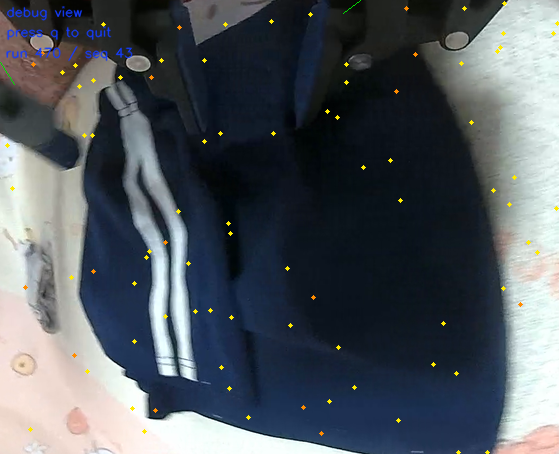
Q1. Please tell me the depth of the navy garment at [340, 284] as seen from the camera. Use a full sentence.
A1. Relative to the camera, the navy garment at [340, 284] sits at a depth of 4.9 inches.

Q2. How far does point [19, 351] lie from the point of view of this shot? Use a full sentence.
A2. From the viewpoint of this photo, point [19, 351] is 20.0 inches away.

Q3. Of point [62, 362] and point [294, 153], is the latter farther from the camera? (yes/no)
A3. no

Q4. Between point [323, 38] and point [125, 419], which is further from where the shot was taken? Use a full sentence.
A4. Between point [125, 419] and point [323, 38], the greater distance from the camera belongs to point [125, 419].

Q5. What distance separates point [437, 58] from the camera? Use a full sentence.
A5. From the lens, point [437, 58] is about 3.9 inches away.

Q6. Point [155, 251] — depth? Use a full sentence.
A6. The distance between the camera and point [155, 251] comes out to 7.1 inches.

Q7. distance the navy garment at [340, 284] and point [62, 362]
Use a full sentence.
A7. The distance separating the navy garment at [340, 284] and point [62, 362] is roughly 22.0 inches.

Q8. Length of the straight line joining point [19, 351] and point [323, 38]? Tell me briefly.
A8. Straight-line distance, point [19, 351] to point [323, 38]: 31.2 inches.

